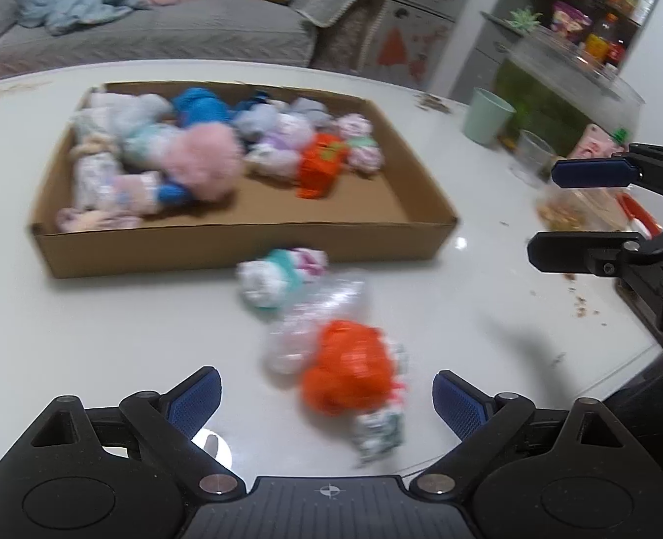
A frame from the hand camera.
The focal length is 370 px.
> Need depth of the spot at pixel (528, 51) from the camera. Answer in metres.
Approx. 0.51 metres.
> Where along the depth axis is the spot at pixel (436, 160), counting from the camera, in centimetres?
Approx. 48 centimetres.
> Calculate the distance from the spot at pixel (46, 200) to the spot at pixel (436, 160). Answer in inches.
Approx. 18 inches.
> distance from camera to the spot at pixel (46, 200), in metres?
Approx. 0.19 metres.
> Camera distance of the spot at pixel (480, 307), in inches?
Approx. 12 inches.
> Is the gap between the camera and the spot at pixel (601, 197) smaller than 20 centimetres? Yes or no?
No.
